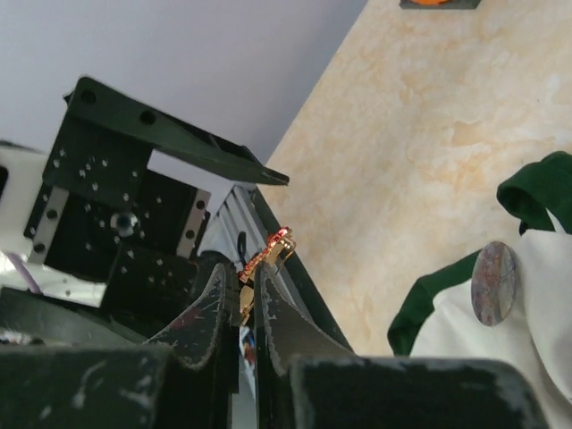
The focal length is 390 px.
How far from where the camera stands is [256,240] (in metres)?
0.648

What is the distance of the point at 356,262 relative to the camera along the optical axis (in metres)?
0.461

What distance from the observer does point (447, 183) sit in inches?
15.64

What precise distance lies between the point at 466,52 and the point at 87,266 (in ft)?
1.415

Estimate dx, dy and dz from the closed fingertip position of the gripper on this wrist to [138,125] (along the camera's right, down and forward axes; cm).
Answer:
(-6.1, -6.7, 4.5)

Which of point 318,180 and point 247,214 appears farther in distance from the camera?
point 247,214

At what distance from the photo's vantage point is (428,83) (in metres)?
0.462

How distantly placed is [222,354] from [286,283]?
487mm

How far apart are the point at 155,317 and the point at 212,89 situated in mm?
525

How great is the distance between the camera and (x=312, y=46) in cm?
68.7

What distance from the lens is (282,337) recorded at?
0.259 feet

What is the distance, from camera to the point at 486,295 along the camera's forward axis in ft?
0.673

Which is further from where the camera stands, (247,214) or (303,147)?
(247,214)

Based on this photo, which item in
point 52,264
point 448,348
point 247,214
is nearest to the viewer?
point 52,264

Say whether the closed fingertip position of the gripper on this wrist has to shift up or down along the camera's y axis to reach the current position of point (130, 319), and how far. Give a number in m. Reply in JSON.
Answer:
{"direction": "down", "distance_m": 0.035}

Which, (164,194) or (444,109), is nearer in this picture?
(164,194)

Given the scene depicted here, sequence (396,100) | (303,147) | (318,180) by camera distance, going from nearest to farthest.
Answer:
(396,100) < (318,180) < (303,147)

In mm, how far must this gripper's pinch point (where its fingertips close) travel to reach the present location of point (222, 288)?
38

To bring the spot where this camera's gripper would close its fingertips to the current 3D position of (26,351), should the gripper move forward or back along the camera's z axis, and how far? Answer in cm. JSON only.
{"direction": "back", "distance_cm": 11.6}

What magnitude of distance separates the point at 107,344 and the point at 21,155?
4.53 inches

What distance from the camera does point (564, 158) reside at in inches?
11.23

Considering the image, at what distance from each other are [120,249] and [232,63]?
1.708 ft

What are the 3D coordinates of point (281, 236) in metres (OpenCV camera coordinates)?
(-0.002, 0.009, 0.154)

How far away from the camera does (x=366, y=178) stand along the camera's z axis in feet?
1.616

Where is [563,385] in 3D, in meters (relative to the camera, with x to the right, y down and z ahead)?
(0.121, 0.075, 0.176)

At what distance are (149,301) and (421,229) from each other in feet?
0.936

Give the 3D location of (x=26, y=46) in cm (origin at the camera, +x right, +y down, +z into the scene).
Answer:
(-38.3, -24.9, 53.9)
